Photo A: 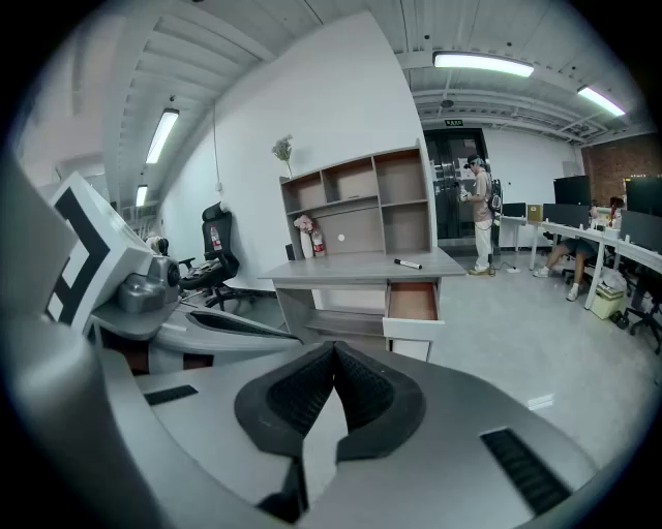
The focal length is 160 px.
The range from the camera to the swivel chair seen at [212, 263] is 125 centimeters.
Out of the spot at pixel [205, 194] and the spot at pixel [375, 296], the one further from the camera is the spot at pixel [205, 194].
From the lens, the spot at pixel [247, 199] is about 133 centimeters away.
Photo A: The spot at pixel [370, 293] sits 109 centimeters from the camera.
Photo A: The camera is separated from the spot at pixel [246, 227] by 144 centimeters.
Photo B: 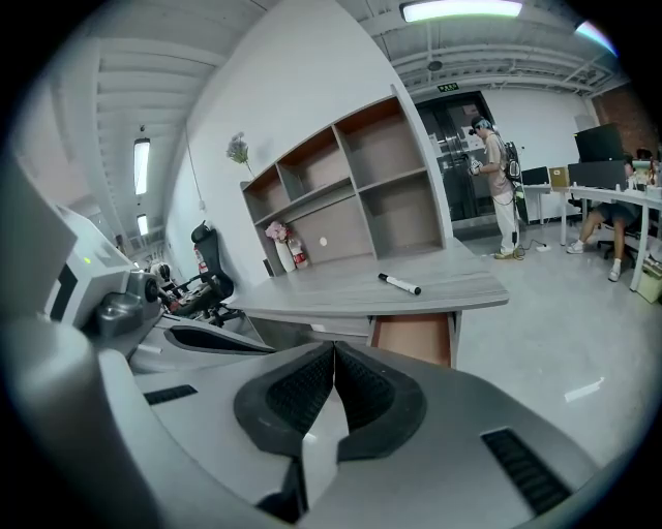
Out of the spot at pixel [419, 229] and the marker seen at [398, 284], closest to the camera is the marker seen at [398, 284].
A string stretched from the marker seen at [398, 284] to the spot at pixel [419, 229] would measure 37 centimeters.
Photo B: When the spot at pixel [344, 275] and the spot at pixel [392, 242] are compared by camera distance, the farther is the spot at pixel [392, 242].
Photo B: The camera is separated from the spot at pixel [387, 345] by 36 centimeters.
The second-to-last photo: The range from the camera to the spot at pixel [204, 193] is 160 centimeters.
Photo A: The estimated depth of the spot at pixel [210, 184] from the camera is 151 centimeters.
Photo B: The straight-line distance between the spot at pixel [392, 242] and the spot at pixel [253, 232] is 98 centimeters.
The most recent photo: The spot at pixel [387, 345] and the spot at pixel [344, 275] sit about 27 centimeters from each other.
